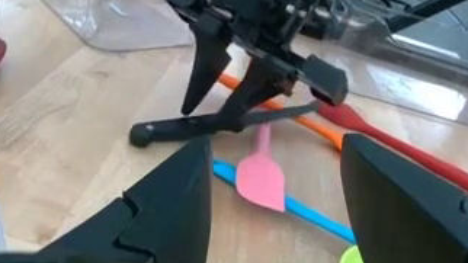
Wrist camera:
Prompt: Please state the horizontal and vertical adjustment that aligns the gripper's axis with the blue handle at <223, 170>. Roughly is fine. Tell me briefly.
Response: The gripper should go 2 cm left and 15 cm down.

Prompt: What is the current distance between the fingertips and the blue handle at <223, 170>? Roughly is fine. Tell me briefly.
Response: 27 cm away.

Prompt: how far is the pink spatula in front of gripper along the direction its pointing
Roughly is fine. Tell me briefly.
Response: 21 cm.

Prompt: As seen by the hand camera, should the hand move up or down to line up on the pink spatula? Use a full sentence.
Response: It has to go down to point at the pink spatula.

